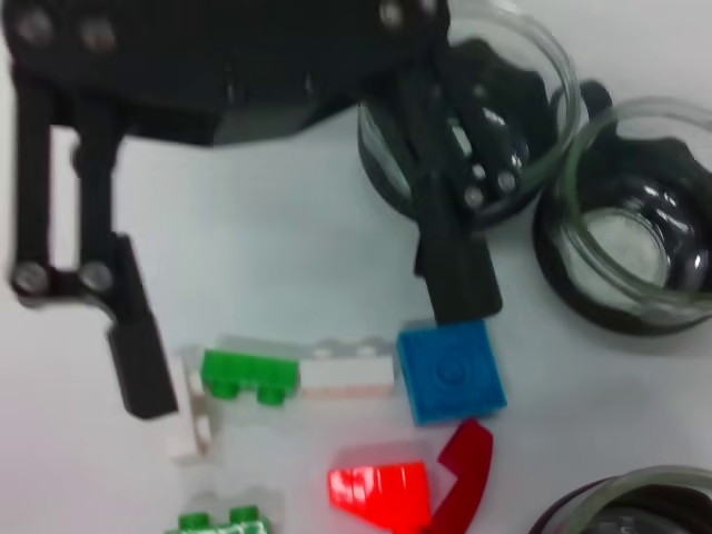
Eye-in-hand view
Operator: Which is nearer to the camera, would you say: the spot at (277,287) or the red block at (381,495)? Use a full sentence.
Robot: In the comparison between the spot at (277,287) and the red block at (381,495), the closer to the camera is the red block at (381,495).
Operator: Please estimate how far the blue block at (451,371) lies from the spot at (247,260). Use a full sentence.
Robot: The blue block at (451,371) and the spot at (247,260) sit about 8.6 cm from each other.
Operator: Tell me the distance from the viewpoint to the blue block at (451,371). Use a full sentence.
Robot: From the viewpoint of this photo, the blue block at (451,371) is 23.5 cm away.
Operator: how far between the red block at (381,495) and the spot at (131,478)
Use a full sentence.
Robot: A string stretched from the red block at (381,495) to the spot at (131,478) would measure 8.3 cm.
Operator: Can you tell how far the spot at (203,278) is from the camera? Use a full sentence.
Robot: The spot at (203,278) sits 25.2 cm from the camera.
Operator: Tell me how far it is between the spot at (203,278) and the spot at (348,367). Use a full sentence.
Robot: A string stretched from the spot at (203,278) to the spot at (348,367) would measure 6.6 cm.
